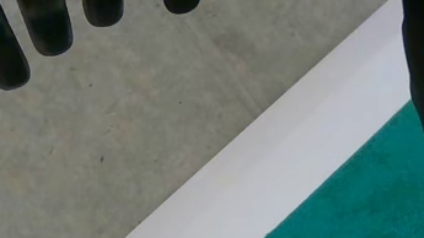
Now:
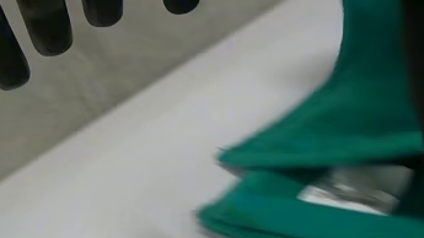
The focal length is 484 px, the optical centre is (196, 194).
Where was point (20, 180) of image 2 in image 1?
[196, 185]
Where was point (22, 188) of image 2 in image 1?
[202, 190]
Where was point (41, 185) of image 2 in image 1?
[222, 183]
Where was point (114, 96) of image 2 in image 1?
[270, 92]
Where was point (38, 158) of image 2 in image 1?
[207, 163]
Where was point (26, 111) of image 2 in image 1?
[190, 119]
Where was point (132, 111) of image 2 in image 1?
[293, 100]
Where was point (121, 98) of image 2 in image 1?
[276, 93]
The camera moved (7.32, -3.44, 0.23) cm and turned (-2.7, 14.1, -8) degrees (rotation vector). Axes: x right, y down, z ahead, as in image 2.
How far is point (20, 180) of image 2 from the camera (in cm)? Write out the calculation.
Same point in image 1: (196, 185)
Lens distortion: small
With the camera's turn undone = (196, 185) rotated by (2.7, -14.1, 8) degrees = (78, 153)
Shift in x = 78 − 20 = 58 px
Pixels from centre = 78 − 196 = -118 px
Depth = (focal length × move right − pixels from centre × move ahead) ÷ shift = (484 × 7.32 − (-118) × 0.23) ÷ 58 = (3542.88 − (-27.14)) ÷ 58 = 3570.02 ÷ 58 = 61.6 cm
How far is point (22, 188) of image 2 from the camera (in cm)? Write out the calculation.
Same point in image 1: (202, 190)
Lens distortion: small
With the camera's turn undone = (202, 190) rotated by (2.7, -14.1, 8) degrees = (83, 159)
Shift in x = 83 − 22 = 61 px
Pixels from centre = 83 − 196 = -113 px
Depth = (focal length × move right − pixels from centre × move ahead) ÷ shift = (484 × 7.32 − (-113) × 0.23) ÷ 61 = (3542.88 − (-25.99)) ÷ 61 = 3568.87 ÷ 61 = 58.5 cm
